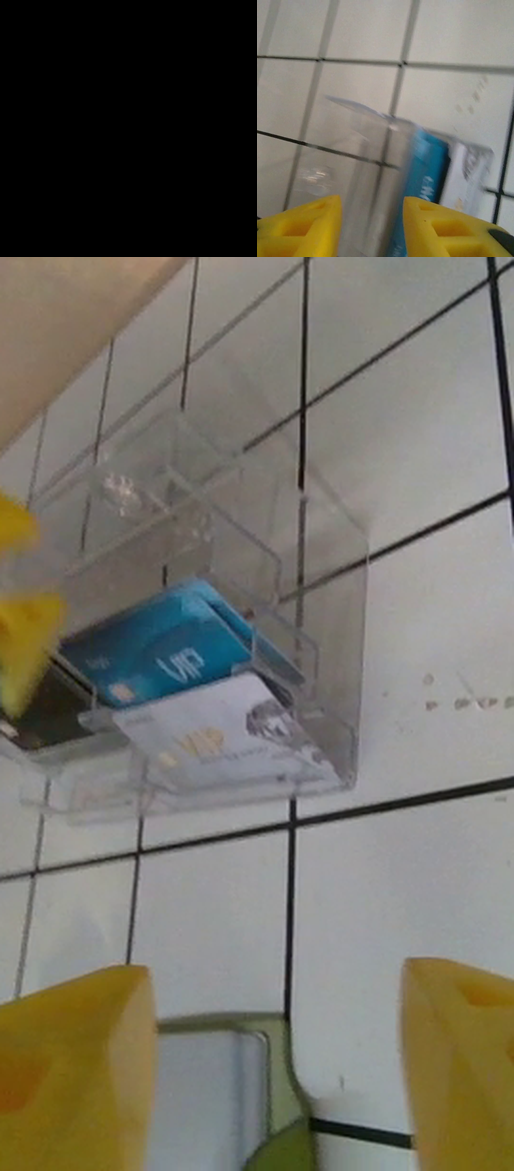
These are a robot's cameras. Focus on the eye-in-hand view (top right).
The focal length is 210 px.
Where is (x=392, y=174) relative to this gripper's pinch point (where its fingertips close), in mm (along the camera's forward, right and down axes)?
(30, 10, -8)

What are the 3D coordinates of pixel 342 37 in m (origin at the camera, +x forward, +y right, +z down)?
(0.237, -0.048, -0.103)

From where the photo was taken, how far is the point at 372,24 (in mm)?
228

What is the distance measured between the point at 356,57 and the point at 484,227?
8.00 inches

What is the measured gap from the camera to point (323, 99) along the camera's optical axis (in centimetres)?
23.3

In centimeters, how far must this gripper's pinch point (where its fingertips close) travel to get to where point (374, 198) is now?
3.6

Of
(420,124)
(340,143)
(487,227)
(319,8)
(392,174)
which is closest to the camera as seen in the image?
(487,227)

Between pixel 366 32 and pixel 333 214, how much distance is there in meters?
0.204

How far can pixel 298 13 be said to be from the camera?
0.263 meters

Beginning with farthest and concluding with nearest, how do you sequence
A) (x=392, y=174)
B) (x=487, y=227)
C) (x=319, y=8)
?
(x=319, y=8) → (x=392, y=174) → (x=487, y=227)

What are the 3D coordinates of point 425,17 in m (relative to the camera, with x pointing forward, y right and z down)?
(0.211, 0.039, -0.109)

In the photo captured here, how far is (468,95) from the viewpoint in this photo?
18.9 cm

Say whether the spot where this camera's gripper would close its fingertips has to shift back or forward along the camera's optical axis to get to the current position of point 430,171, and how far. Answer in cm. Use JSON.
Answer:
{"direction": "forward", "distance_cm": 4.2}

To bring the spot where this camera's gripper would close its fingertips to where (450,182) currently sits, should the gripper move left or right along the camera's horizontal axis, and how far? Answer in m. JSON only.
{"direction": "right", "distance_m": 0.048}

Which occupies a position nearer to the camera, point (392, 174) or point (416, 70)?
point (392, 174)

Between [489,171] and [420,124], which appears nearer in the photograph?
[489,171]

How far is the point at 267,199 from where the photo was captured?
0.777 ft

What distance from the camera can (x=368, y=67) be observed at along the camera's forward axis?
0.222 metres

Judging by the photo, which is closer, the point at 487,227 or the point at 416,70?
the point at 487,227

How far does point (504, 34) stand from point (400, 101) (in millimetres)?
104

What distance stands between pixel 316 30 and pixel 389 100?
0.436 ft

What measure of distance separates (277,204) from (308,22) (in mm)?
223

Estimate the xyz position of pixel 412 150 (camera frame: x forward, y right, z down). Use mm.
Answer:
(120, 15, 12)

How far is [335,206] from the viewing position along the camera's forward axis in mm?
81

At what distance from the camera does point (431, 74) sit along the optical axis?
0.201 meters

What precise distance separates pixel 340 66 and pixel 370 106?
0.060m

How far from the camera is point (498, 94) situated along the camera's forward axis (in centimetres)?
18.2
